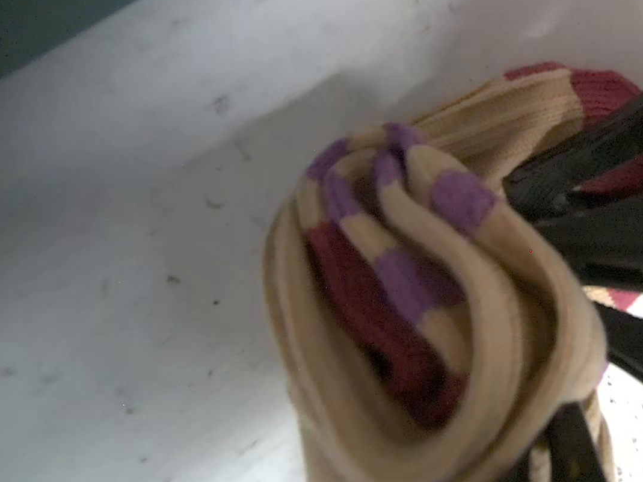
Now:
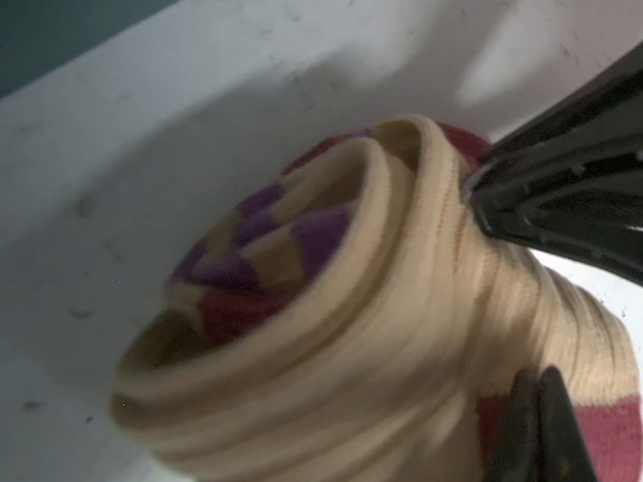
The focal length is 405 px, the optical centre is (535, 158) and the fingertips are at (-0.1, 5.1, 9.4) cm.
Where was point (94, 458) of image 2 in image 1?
[219, 338]
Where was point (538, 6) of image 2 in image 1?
out of view
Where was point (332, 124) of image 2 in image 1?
[449, 48]
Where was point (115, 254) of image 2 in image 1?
[244, 154]
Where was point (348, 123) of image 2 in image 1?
[466, 50]
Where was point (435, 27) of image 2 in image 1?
out of view
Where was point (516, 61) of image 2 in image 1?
out of view
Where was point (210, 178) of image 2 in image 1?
[329, 92]
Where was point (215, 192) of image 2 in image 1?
[332, 104]
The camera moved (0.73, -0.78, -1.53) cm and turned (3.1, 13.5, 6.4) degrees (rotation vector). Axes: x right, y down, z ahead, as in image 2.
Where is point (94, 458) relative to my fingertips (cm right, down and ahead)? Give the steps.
In image 1: (219, 338)
Lens distortion: small
Without the rotation = (219, 338) rotated by (-3.1, -13.5, -6.4) degrees = (44, 468)
Parallax in x = 44 − 94 = -50 px
Pixels from centre = 44 − 535 = -491 px
Depth = (focal length × move right − pixels from centre × move ahead) ÷ parallax = (405 × 0.73 − (-491) × (-1.53)) ÷ (-50) = (295.65 − 751.23) ÷ (-50) = -455.58 ÷ (-50) = 9.1 cm
Right of the camera ≈ -9.9 cm
Down from the camera ≈ 6.3 cm
From the fingertips = (right, down, depth) − fingertips = (-9.9, 6.3, 9.1) − (-0.1, 5.1, 9.4) = (-9.8, 1.2, -0.3) cm
Would closing now pinch that exact spot? no
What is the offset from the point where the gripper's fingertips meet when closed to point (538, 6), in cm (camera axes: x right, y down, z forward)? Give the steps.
In image 1: out of view, so can't triangulate
Depth by eye ≈ 14.7 cm
Right of the camera ≈ 0.1 cm
Down from the camera ≈ -5.2 cm
From the fingertips = (right, down, depth) − fingertips = (0.1, -5.2, 14.7) − (-0.1, 5.1, 9.4) = (0.2, -10.3, 5.3) cm
Would closing now pinch that exact spot? no
